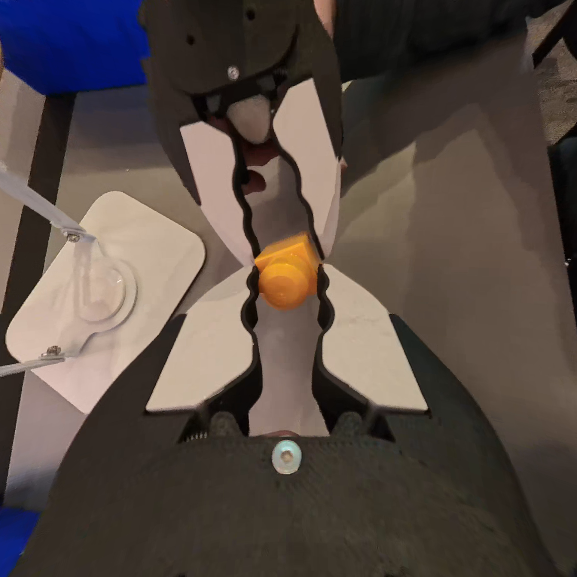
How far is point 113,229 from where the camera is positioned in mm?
292

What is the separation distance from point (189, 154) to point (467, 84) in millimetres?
330

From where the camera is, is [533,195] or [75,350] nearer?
[533,195]

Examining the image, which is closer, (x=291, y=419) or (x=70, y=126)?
(x=291, y=419)

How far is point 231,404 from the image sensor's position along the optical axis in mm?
68

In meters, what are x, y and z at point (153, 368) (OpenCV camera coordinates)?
(-0.040, 0.024, 0.071)

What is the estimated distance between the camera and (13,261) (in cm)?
30.6

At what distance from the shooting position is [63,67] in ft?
0.98

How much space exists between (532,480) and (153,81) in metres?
0.40

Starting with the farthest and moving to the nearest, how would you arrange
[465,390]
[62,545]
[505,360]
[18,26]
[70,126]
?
[70,126] → [18,26] → [505,360] → [465,390] → [62,545]

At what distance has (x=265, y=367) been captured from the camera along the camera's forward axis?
0.823ft

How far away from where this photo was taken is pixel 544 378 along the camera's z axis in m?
0.22

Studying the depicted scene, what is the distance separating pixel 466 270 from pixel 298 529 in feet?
0.90

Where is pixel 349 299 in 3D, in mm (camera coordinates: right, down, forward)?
(25, 4, 100)

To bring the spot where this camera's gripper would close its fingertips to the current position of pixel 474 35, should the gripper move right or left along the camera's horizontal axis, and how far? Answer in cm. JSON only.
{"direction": "right", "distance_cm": 19.7}

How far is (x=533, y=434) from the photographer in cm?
21.6

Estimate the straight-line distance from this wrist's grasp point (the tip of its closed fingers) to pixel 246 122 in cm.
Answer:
9.7

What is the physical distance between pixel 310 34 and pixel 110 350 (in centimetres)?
32.2

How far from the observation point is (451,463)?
0.05 m

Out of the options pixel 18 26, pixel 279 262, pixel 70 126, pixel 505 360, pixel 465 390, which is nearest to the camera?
pixel 465 390

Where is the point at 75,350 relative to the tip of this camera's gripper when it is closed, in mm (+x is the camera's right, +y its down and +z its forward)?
(-237, 79, 126)

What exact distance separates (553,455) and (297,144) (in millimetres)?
329

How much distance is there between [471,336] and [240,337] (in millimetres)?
247

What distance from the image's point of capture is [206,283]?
0.893ft

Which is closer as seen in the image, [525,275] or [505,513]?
[505,513]

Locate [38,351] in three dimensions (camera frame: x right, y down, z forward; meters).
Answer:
(-0.287, 0.073, 0.278)

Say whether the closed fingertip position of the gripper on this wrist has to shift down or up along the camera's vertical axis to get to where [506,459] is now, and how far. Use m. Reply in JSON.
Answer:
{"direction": "down", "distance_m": 0.047}
